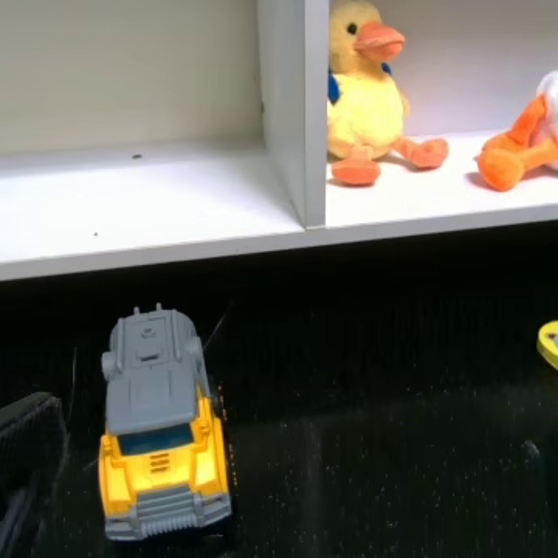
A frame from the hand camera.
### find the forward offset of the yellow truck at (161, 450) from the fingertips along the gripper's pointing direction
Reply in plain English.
Looks like 3.5in.

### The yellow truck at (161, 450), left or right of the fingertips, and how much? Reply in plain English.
Roughly 2.2in left for the yellow truck at (161, 450).

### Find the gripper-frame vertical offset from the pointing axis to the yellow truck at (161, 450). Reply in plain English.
You'd move 3.6in down.

